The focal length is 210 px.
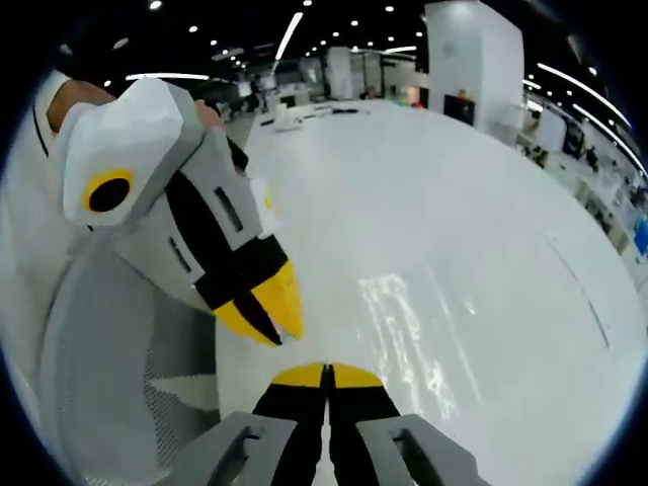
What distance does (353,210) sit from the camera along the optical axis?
26.9cm

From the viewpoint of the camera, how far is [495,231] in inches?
8.44

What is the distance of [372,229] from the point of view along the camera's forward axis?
24.4cm

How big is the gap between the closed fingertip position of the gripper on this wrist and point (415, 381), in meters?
0.077

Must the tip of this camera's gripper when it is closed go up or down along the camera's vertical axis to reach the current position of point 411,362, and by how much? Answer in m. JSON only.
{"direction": "down", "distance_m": 0.030}

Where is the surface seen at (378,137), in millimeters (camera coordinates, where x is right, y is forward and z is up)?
(118, 409, 269)

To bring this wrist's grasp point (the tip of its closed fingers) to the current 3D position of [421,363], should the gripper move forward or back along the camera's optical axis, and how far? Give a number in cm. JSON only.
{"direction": "forward", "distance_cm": 2.2}

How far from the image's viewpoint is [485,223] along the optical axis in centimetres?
22.5

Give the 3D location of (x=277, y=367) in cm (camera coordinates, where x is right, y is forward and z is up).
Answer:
(-4.0, 16.6, -9.4)

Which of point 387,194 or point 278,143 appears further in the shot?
point 278,143

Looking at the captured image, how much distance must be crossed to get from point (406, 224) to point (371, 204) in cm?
5.7

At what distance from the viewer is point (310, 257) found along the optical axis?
233 mm

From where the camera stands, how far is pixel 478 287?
178mm

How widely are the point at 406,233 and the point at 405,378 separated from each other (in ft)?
0.513

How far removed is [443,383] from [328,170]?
0.336 meters

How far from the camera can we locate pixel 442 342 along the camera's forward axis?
15.6cm

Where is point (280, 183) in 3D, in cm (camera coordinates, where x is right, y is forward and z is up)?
(-7.3, 33.7, 12.5)

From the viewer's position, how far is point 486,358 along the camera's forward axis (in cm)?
13.5

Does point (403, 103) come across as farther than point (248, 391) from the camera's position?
Yes

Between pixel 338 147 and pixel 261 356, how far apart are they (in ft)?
1.296

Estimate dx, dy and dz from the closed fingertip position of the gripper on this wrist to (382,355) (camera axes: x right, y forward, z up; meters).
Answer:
(0.036, 0.033, -0.025)

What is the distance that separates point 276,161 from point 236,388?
1.297ft

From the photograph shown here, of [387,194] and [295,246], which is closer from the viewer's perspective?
[295,246]

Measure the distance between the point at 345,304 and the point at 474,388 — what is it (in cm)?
14.5

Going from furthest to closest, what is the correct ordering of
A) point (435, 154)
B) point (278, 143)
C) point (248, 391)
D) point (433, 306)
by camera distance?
point (278, 143), point (435, 154), point (433, 306), point (248, 391)

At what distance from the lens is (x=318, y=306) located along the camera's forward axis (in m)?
0.197

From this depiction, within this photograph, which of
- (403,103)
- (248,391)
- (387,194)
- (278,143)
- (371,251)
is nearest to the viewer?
(248,391)
